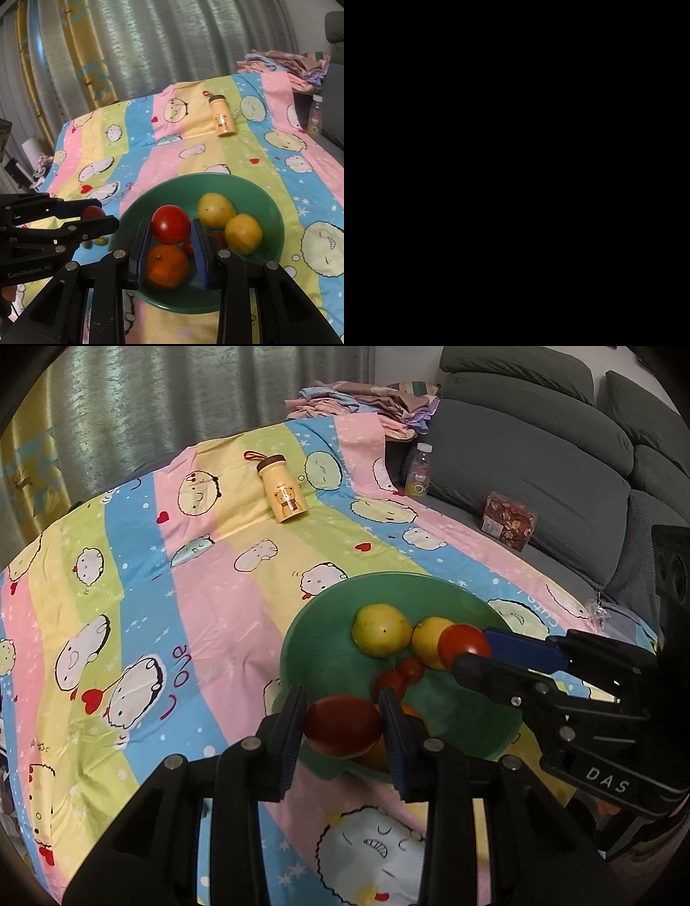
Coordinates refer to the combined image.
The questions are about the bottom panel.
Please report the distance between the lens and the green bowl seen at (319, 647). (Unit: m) It's about 0.258 m away.
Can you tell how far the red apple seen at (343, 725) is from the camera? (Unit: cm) It's roughly 9.8 cm from the lens.
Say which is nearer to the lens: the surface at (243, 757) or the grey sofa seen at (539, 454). That would be the surface at (243, 757).
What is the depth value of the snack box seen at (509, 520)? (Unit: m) About 0.475 m from the camera.
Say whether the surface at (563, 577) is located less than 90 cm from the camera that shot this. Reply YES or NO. YES.
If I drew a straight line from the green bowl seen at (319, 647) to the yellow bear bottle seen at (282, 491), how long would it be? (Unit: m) It comes to 0.359 m.
